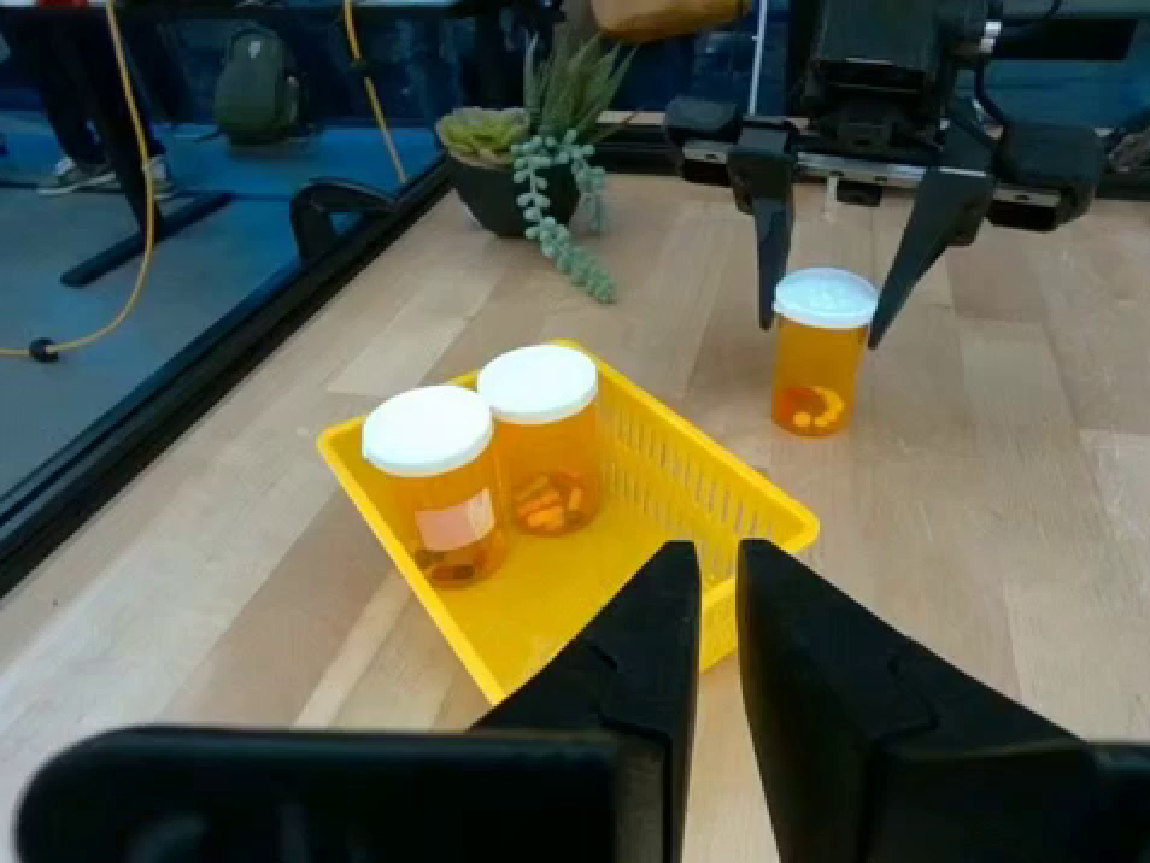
1. To shift a zoomed-in viewing window from the orange pill bottle seen at <823, 302> over to the white cap seen at <427, 432>, would the window move left or right?
left
2. If a robot asked for the item further left, in the camera's view, chose wrongly, which did it take, the orange pill bottle seen at <823, 302> or the white cap seen at <427, 432>?
the orange pill bottle
